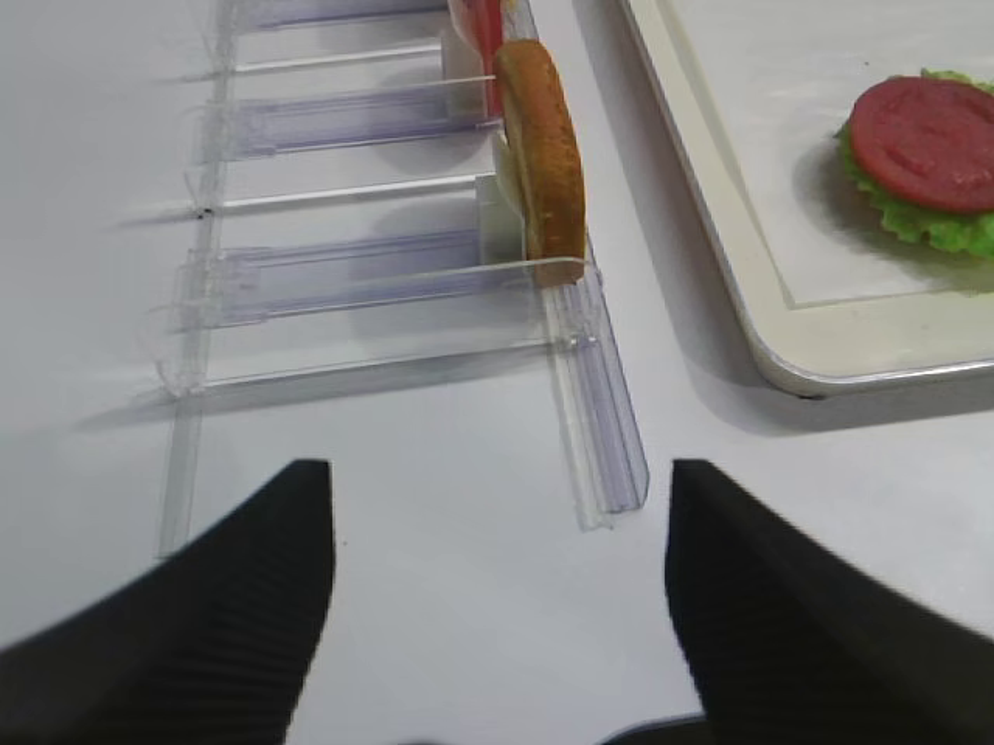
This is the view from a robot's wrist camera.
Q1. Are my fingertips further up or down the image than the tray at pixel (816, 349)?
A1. down

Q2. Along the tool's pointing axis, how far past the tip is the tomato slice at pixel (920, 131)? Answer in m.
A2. 0.260 m

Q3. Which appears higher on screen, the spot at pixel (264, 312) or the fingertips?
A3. the spot at pixel (264, 312)

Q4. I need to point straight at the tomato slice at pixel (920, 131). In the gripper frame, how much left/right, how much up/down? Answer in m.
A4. right by 0.196 m, up by 0.029 m

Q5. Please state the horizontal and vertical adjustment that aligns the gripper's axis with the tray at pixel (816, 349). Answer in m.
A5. right by 0.136 m, down by 0.053 m

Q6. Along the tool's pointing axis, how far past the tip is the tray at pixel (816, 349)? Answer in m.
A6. 0.197 m

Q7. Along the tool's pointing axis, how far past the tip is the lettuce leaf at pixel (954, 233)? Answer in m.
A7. 0.224 m

